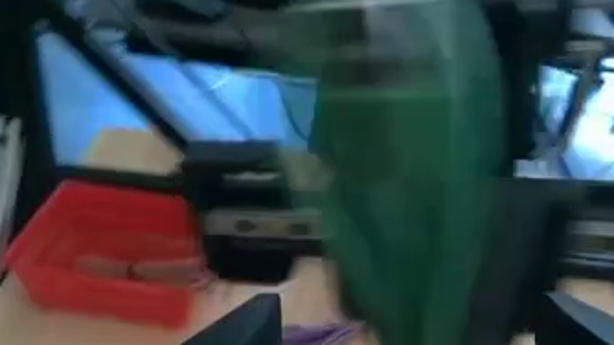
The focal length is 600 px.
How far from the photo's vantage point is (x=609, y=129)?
2697 mm

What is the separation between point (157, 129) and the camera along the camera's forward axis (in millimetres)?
547

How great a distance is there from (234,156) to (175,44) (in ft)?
2.30

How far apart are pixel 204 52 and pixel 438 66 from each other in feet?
2.60

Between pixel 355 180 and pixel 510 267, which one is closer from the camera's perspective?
pixel 355 180

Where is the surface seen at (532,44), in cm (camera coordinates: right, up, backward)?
(6.4, 3.6, -16.6)

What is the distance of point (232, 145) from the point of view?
211 millimetres

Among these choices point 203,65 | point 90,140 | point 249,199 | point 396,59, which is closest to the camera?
point 396,59

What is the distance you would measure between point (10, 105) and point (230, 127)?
0.28m

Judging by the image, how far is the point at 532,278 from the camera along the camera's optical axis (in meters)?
0.17

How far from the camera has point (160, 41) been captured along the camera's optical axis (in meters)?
0.83

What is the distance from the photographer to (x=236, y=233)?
21.8 cm

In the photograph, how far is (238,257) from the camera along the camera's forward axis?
9.11 inches

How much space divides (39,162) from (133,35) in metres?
0.33

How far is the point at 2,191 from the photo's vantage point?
53.1 centimetres

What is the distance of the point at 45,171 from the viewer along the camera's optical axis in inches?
22.12

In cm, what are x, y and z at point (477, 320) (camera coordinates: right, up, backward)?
(4.4, -3.8, -14.7)

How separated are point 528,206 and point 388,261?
2.31 inches

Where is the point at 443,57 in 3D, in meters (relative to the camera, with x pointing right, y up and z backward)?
(0.027, 0.022, -0.115)

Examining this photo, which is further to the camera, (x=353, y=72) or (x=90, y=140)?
(x=90, y=140)

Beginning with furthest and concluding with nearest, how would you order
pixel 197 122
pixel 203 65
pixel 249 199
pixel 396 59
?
pixel 203 65, pixel 197 122, pixel 249 199, pixel 396 59

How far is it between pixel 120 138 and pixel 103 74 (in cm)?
22.6
